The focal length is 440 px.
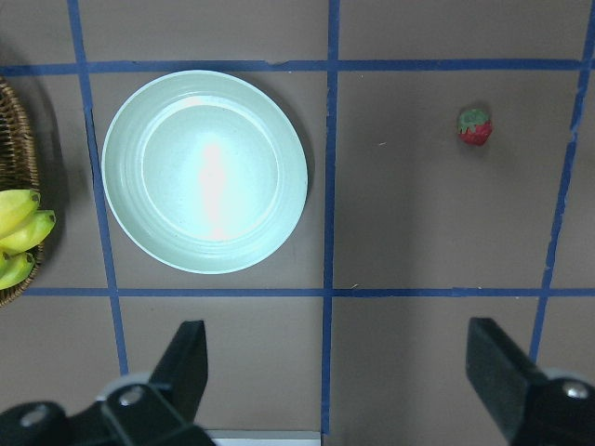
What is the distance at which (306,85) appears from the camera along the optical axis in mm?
414

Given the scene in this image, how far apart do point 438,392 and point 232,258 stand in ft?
0.977

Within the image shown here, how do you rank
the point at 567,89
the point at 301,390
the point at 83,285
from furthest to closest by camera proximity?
the point at 301,390, the point at 83,285, the point at 567,89

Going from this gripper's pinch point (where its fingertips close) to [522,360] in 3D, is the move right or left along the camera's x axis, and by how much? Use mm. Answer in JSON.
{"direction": "right", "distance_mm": 46}

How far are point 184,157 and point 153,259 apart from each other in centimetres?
12.0

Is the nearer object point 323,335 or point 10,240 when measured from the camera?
point 10,240

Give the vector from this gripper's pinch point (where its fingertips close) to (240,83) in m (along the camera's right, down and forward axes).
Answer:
(-0.070, -0.164, 0.235)

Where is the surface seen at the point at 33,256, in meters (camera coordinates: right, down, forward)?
(-0.267, 0.035, 0.428)

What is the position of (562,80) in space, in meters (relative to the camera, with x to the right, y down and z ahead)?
(0.245, -0.134, 0.412)

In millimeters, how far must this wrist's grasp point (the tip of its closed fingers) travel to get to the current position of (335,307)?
336

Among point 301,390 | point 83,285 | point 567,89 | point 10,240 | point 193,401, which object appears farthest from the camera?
point 301,390

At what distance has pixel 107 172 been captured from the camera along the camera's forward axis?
41.9 cm

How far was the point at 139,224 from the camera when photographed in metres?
0.441

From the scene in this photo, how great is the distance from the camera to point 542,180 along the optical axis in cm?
44.2

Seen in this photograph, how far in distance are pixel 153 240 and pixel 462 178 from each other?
1.053 feet

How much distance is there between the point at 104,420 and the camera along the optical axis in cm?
9.2

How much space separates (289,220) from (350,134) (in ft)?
0.344

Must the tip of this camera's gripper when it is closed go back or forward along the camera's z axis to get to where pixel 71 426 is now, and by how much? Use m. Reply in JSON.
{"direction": "back", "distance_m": 0.063}

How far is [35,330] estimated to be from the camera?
1.644 ft

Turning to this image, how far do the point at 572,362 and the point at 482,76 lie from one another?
352 millimetres

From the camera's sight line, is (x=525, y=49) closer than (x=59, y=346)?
Yes

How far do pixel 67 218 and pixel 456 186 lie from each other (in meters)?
0.406

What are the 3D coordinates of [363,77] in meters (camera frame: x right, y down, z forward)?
(0.056, -0.136, 0.411)

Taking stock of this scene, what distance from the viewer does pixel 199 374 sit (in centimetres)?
13.5

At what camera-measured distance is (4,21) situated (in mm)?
399

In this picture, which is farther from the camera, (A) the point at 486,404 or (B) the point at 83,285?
(B) the point at 83,285

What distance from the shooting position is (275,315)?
492 mm
